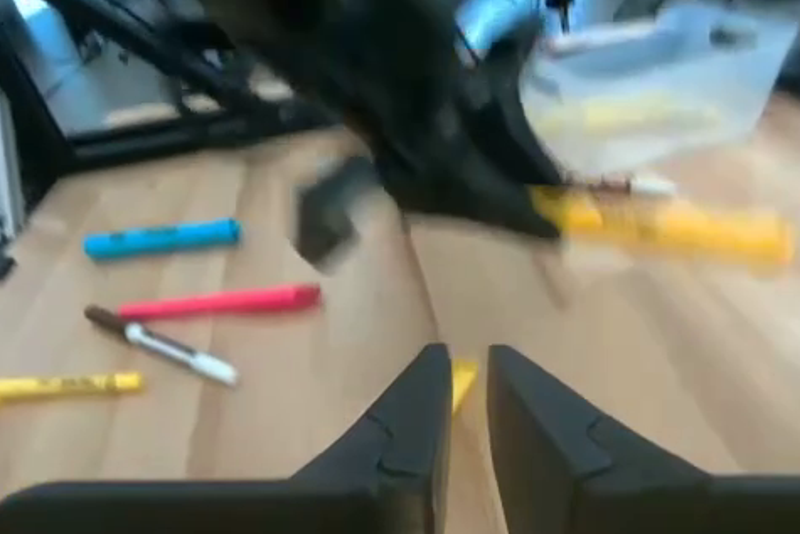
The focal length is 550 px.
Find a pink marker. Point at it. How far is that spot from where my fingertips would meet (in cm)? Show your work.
Where the fingertips would meet: at (472, 367), depth ≈ 10.9 cm
Pink marker: at (292, 297), depth ≈ 34.4 cm
Ahead = object depth - fingertip depth = 34.4 - 10.9 = 23.5 cm
Right of the fingertips ≈ -9.0 cm
Down from the fingertips ≈ -0.4 cm
Straight-line distance = √(ahead² + right² + down²) = √(23.5² + (-9.0)² + (-0.4)²) = 25.2 cm
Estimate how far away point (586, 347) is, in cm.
29.8
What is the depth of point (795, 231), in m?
0.357
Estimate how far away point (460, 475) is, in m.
0.247
